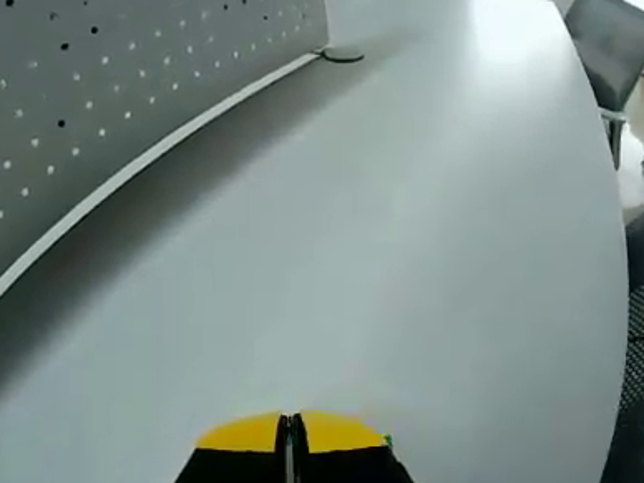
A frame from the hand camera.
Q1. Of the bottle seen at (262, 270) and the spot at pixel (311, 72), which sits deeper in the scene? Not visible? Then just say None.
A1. None

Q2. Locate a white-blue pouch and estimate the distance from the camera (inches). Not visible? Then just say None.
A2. None

